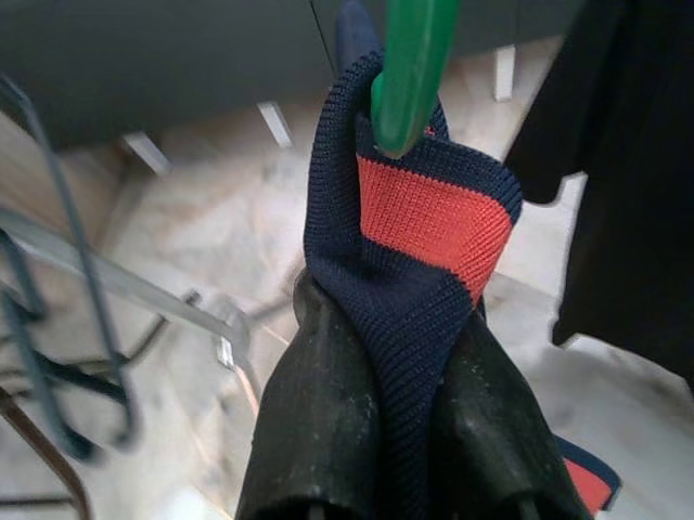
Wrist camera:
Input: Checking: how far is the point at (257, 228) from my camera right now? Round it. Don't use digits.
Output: One hundred five centimetres
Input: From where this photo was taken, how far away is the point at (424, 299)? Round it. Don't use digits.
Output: Seven centimetres
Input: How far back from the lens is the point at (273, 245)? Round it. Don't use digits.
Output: One hundred one centimetres
